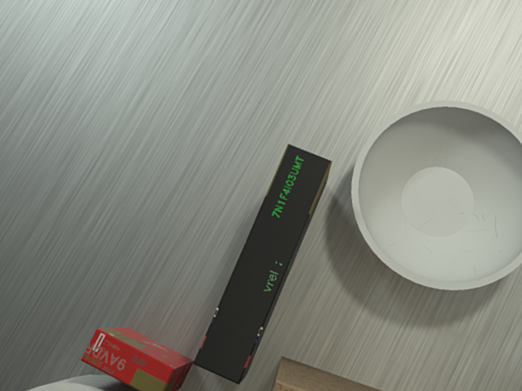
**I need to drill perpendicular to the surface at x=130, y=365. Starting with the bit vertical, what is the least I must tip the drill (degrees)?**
0°

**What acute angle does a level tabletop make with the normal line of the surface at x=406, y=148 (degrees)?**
54°

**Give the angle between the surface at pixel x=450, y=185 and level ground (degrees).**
0°

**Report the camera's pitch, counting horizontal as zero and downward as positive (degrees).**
79°

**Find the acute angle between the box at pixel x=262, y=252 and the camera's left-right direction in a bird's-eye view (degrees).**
67°

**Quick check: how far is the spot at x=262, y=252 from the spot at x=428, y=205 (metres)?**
0.11m

